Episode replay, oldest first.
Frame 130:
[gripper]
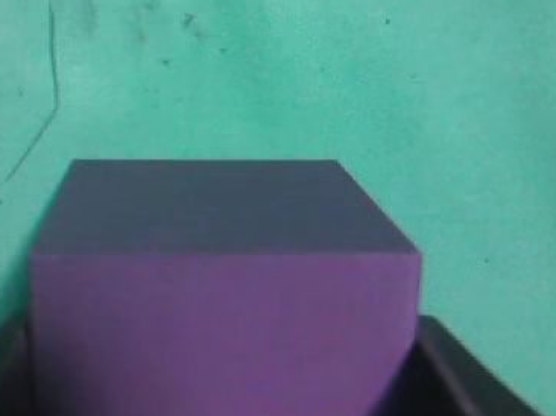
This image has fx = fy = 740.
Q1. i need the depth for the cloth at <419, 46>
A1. 15.4 centimeters

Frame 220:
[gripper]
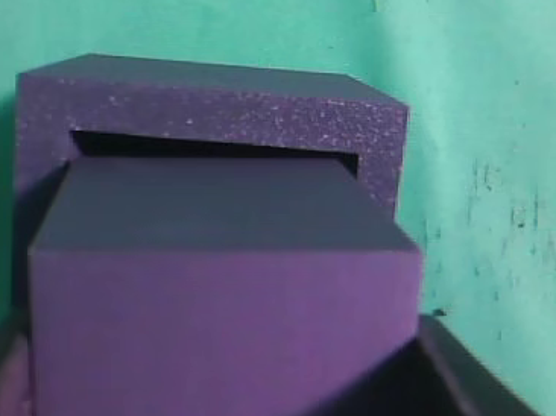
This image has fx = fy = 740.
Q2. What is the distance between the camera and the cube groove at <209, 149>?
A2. 16.0 centimeters

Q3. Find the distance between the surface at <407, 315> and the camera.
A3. 11.0 centimeters

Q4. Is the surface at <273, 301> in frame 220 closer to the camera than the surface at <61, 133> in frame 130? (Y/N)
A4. Y

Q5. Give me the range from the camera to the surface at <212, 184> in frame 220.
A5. 13.7 centimeters

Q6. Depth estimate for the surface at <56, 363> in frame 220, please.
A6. 10.3 centimeters

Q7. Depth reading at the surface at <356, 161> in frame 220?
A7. 15.8 centimeters

